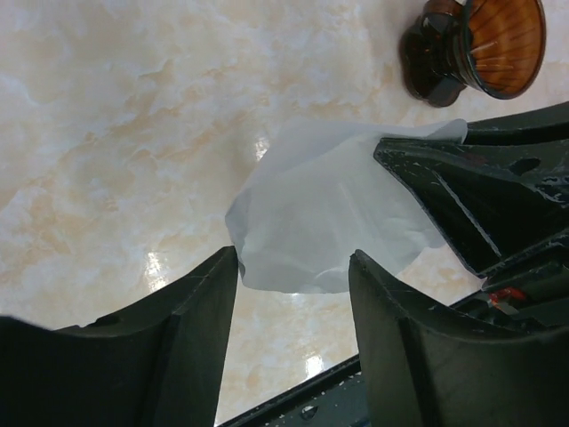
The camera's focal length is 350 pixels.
Relative to the camera, pixel x=108, y=288 is deeper than pixel x=192, y=393 by eighteen centimetres.
Seen from the camera, pixel x=207, y=76 lies at a depth of twenty-eight centimetres.
The distance from pixel x=20, y=257 to pixel x=192, y=393 is twenty-two centimetres.
Pixel x=470, y=93 appears at a camera distance of forty centimetres.
Along the camera's viewing axis, pixel x=25, y=25 is twenty-two centimetres out.
Looking through the camera, pixel x=95, y=210 is about twenty-five centimetres away.
The range from the camera to pixel x=20, y=257 is twenty-four centimetres.
